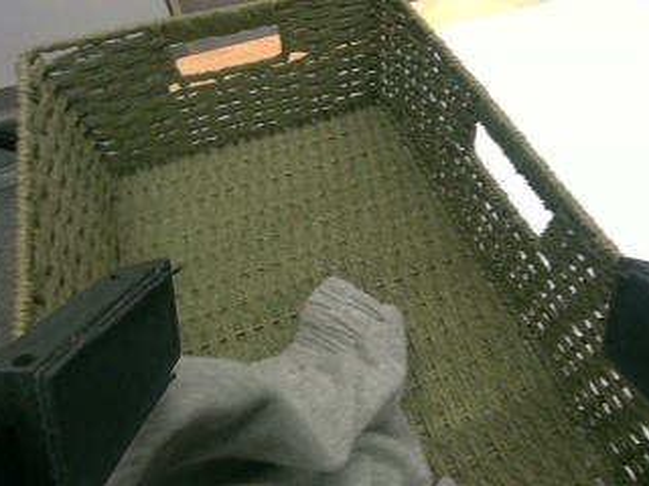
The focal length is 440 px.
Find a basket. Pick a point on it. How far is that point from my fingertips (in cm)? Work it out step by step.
Where the fingertips would meet: at (390, 272), depth ≈ 11.4 cm
Basket: at (258, 191), depth ≈ 36.4 cm
Ahead = object depth - fingertip depth = 36.4 - 11.4 = 25.0 cm
Right of the fingertips ≈ -8.8 cm
Down from the fingertips ≈ -5.0 cm
Straight-line distance = √(ahead² + right² + down²) = √(25.0² + (-8.8)² + (-5.0)²) = 27.0 cm
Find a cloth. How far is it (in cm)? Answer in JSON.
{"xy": [299, 403], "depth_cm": 18.2}
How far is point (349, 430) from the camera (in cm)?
18.2
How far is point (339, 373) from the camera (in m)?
0.20
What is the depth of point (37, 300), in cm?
20.0
